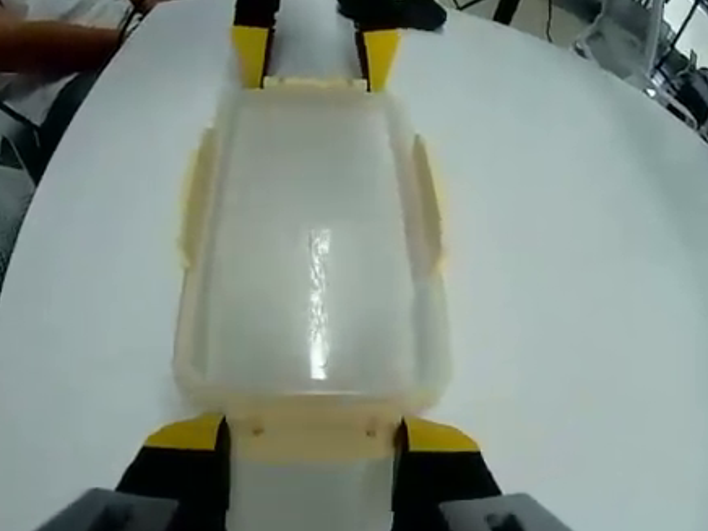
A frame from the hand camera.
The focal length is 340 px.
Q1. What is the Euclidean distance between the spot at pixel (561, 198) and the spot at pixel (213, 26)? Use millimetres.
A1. 308 millimetres

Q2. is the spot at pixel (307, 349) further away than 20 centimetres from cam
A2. No

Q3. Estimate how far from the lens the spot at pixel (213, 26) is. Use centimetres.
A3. 22.7 centimetres

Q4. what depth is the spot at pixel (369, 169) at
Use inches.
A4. 6.7 inches

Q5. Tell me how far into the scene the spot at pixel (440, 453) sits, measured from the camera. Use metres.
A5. 0.084 metres

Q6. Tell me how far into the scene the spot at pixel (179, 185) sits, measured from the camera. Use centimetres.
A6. 15.9 centimetres

